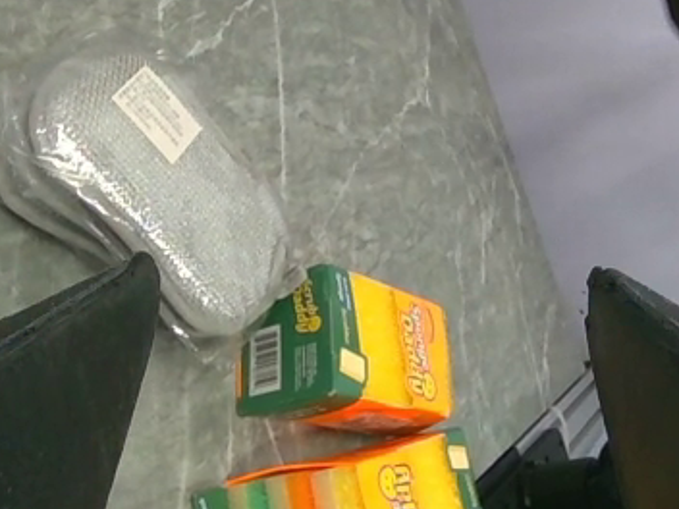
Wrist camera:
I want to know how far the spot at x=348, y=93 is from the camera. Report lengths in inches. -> Approximately 23.9 inches.
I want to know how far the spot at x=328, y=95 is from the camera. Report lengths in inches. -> Approximately 23.0 inches.
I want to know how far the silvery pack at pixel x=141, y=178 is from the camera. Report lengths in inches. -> Approximately 13.3 inches.
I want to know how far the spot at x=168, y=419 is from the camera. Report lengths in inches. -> Approximately 15.2 inches.
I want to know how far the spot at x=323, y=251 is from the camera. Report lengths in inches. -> Approximately 20.6 inches.
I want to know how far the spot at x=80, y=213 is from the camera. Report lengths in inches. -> Approximately 12.9 inches.
